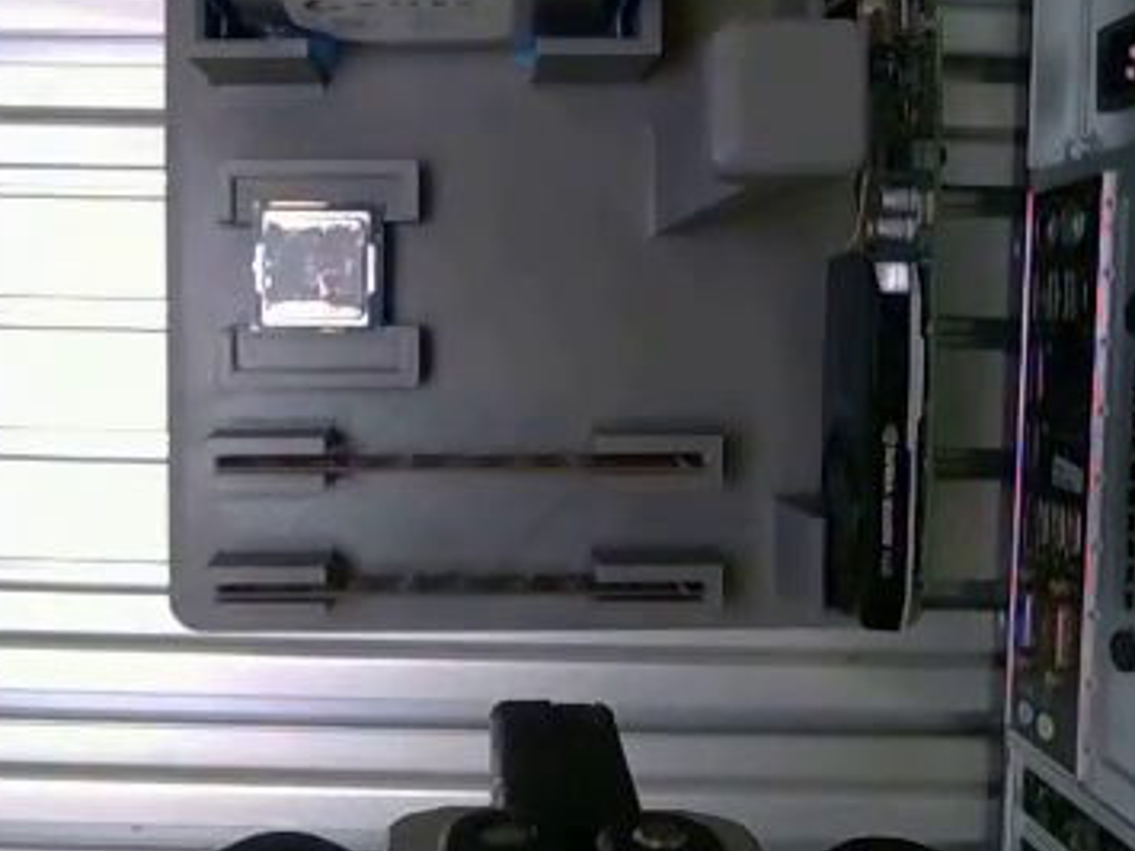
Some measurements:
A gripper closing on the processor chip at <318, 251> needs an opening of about 3.5 centimetres.
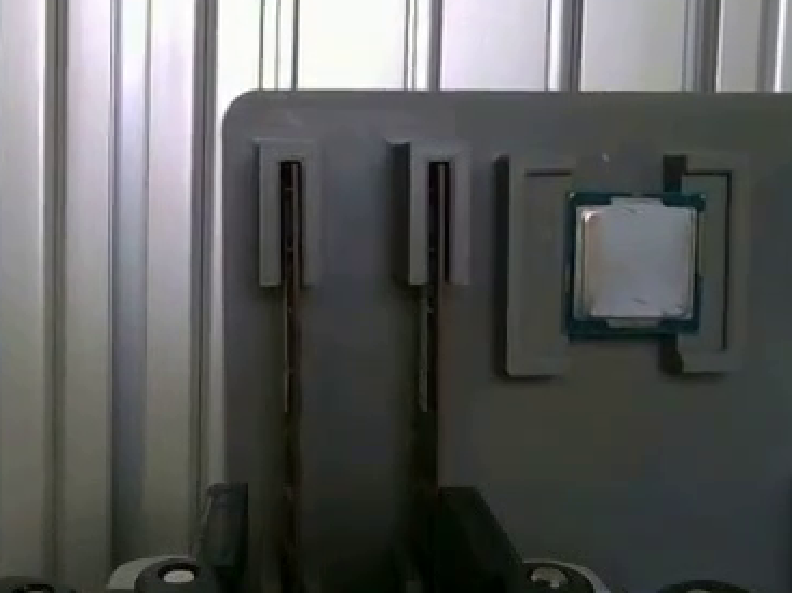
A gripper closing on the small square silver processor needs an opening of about 3.2 centimetres.
